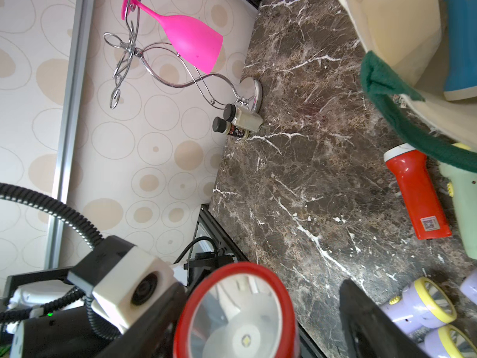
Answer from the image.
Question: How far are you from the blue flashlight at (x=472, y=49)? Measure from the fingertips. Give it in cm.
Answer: 31.2 centimetres.

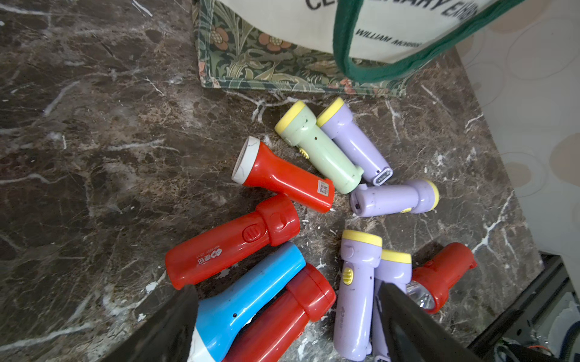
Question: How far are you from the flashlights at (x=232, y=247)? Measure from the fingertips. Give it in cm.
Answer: 9.7 centimetres.

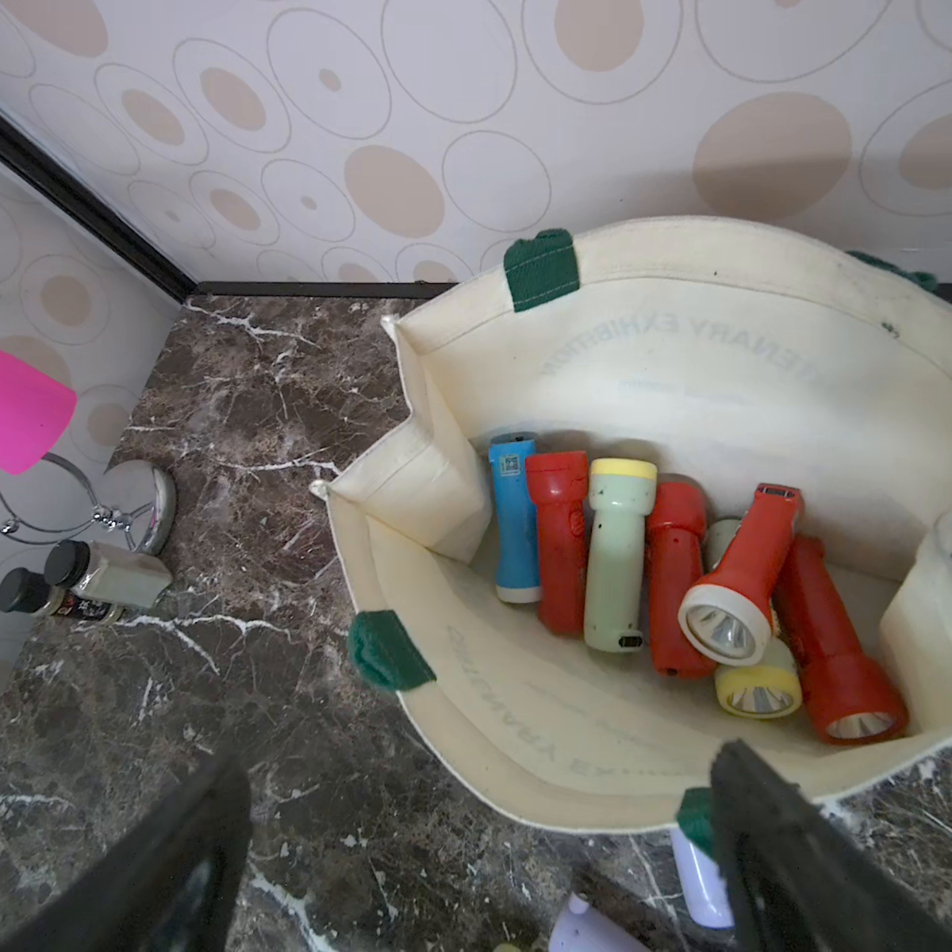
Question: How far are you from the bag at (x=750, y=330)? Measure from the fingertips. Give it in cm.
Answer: 26.2 centimetres.

